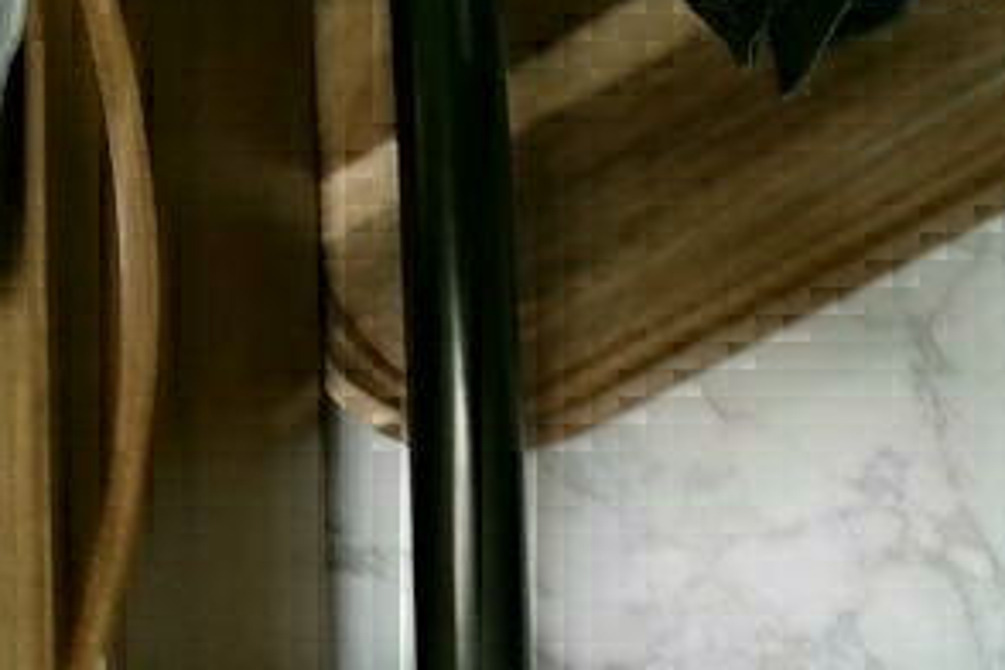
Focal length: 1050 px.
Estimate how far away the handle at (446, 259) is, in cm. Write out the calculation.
Real size ≈ 2.0 cm
Edges: (404, 261), (509, 257)
Apparent size = √((509 - 404)² + (261 - 257)²) = 105 px
Depth = focal length · real size / apparent size = 1050 · 2.0 / 105 = 20.0 cm
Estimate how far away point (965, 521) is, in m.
0.26
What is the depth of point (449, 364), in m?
0.19
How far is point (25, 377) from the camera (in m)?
0.26
